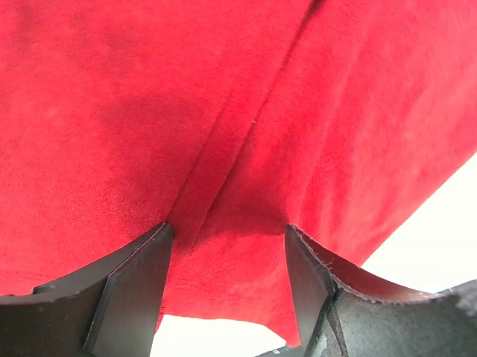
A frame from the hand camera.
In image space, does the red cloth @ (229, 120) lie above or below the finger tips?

above

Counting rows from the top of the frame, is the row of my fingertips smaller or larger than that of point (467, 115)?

larger

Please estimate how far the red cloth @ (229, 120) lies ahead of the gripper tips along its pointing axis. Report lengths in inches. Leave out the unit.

0.9

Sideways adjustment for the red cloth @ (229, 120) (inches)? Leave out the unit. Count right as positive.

0.1

